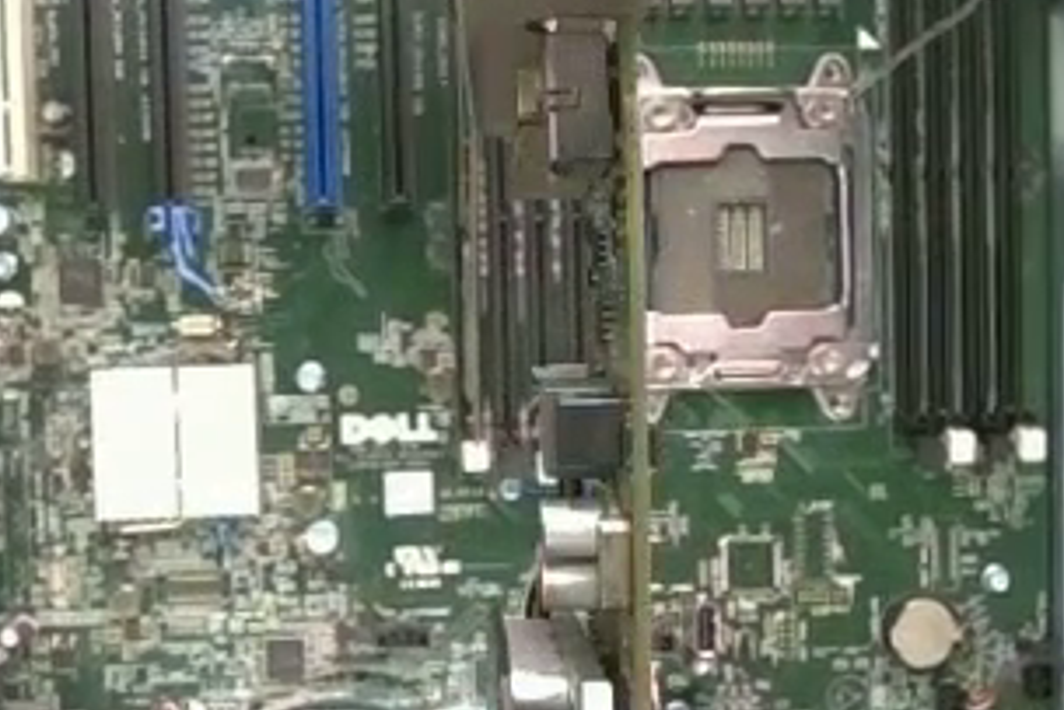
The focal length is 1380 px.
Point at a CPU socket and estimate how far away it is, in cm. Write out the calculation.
Position in the image: (757, 176)
Opposite edges: (754, 88), (765, 388)
Size in the image = sqrt((765 - 754)^2 + (388 - 88)^2) = 300 px
True size ≈ 8.4 cm
Distance = focal length * true size / size in the image = 1380 * 8.4 / 300 = 38.6 cm
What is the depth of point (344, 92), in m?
0.376
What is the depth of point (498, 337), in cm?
38.2
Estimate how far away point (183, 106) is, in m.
0.374
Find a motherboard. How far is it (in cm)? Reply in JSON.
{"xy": [250, 309], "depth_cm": 37.8}
